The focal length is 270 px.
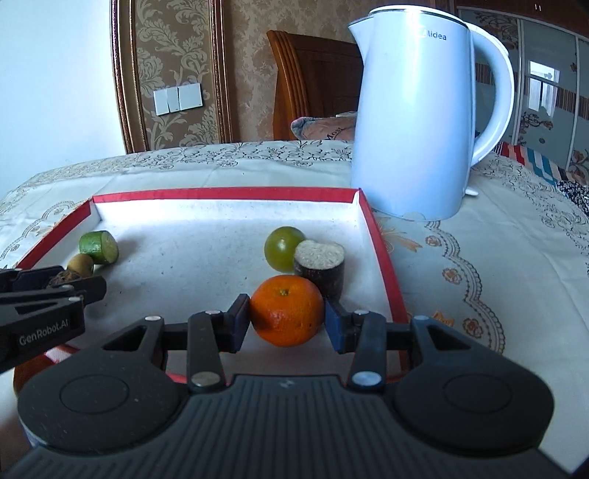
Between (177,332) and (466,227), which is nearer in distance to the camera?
(177,332)

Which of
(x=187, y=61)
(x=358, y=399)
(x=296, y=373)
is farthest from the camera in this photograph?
(x=187, y=61)

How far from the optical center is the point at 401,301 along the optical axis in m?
0.138

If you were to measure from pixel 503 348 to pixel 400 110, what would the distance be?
232mm

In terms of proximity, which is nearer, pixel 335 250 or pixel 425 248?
pixel 335 250

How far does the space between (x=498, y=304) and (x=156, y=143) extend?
3.253 ft

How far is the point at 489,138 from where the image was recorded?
25.3cm

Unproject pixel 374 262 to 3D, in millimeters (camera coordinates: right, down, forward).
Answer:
(65, 21, 192)

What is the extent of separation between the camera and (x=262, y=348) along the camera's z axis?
154mm

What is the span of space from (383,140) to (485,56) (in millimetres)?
179

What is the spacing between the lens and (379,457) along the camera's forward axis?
0.109 ft

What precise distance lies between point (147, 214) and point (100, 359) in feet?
0.839

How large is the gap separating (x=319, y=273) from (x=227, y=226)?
0.133m

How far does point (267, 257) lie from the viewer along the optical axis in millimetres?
197

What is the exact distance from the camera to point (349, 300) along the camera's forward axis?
0.182 meters

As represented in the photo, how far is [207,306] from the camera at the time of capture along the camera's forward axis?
0.594 feet

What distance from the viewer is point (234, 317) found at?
0.104 meters

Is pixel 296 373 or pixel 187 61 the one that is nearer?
pixel 296 373

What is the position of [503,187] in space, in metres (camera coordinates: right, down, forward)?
(0.364, -0.076, 0.349)

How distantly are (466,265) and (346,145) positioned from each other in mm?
363

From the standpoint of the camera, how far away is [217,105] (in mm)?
929

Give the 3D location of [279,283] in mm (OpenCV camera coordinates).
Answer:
(-3, 25, 133)

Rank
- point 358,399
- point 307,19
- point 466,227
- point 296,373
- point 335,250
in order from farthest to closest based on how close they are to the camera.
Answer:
point 307,19, point 466,227, point 335,250, point 296,373, point 358,399
